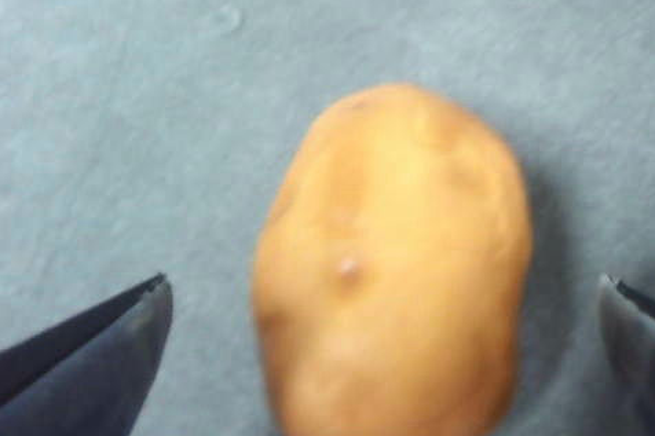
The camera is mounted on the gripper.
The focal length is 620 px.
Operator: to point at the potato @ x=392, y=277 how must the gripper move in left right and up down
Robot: It needs 0.1 cm to the left and 0.9 cm up.
